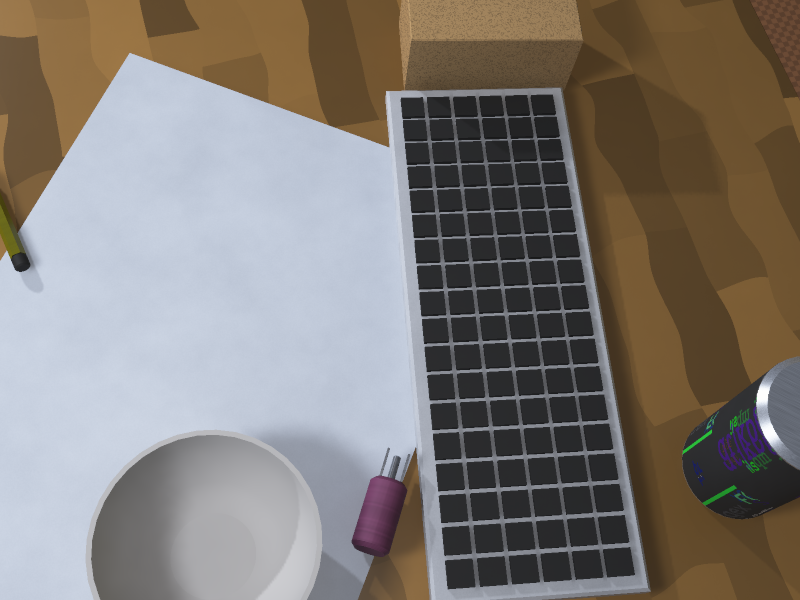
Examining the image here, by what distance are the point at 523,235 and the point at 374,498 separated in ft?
0.687

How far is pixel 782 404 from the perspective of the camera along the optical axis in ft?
1.648

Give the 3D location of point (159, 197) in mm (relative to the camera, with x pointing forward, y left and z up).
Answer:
(657, 164, 70)

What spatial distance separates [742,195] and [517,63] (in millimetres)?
189

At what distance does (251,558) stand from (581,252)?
292 mm

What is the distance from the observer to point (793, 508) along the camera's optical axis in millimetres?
606

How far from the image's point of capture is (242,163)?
67.3 cm

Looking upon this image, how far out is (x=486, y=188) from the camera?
2.174ft

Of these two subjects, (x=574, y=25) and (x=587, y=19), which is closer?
(x=574, y=25)

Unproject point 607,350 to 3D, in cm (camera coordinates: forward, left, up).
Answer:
(62.6, -13.5, -3.3)

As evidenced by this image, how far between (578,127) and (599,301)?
14.6 cm

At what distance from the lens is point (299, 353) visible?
62.0cm

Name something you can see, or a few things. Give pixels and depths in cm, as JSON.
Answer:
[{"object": "bowl", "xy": [205, 524], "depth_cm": 56.8}, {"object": "charger", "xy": [381, 511], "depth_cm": 55.6}]

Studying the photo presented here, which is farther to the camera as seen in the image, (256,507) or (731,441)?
(256,507)

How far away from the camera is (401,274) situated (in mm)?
644

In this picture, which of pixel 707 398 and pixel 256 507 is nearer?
pixel 256 507

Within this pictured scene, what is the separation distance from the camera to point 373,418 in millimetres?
606

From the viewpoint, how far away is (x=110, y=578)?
52.7 centimetres
